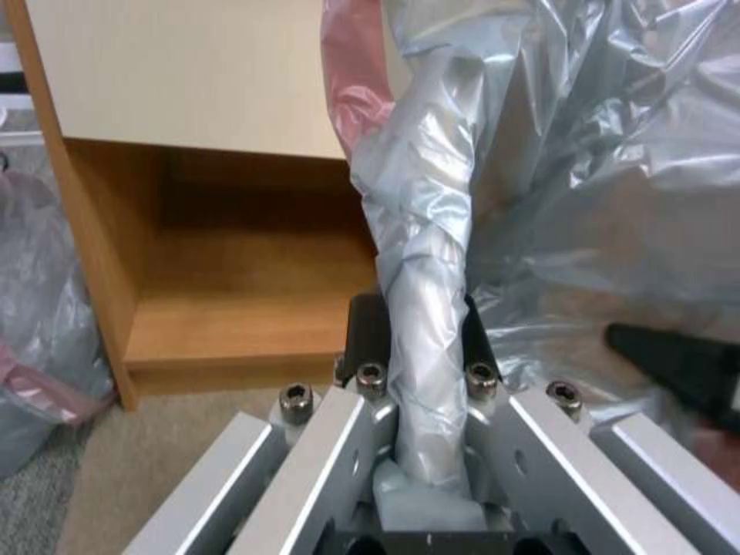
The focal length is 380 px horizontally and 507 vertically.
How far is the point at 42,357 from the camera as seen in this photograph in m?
0.351

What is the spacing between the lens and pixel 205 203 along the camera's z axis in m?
0.612

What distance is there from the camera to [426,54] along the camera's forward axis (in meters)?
0.121

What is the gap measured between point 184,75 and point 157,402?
31.8 cm

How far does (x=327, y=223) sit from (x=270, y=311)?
0.184 metres

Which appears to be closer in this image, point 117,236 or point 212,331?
point 117,236

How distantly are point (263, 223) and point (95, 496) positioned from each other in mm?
343

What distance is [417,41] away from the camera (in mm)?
123

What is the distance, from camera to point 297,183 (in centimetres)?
69.1

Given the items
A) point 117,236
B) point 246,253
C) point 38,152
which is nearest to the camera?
point 117,236

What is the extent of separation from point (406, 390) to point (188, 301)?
1.512ft

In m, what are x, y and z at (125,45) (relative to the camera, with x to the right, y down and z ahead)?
(-0.176, -0.125, 0.270)

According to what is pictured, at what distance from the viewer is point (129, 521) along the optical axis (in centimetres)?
39.1

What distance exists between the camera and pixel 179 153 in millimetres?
612

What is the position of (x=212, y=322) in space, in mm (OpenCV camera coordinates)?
(-200, 44, 478)

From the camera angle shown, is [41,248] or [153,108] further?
[41,248]

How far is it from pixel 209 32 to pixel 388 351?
256 mm

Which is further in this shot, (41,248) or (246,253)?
(246,253)

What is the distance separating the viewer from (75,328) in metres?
0.360

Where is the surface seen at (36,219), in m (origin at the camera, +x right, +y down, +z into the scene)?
(-0.378, -0.049, 0.424)

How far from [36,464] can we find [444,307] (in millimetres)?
507

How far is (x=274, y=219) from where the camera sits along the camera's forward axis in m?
0.626

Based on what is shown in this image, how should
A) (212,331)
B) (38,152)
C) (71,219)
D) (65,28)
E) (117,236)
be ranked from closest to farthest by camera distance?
(65,28) → (71,219) → (117,236) → (212,331) → (38,152)
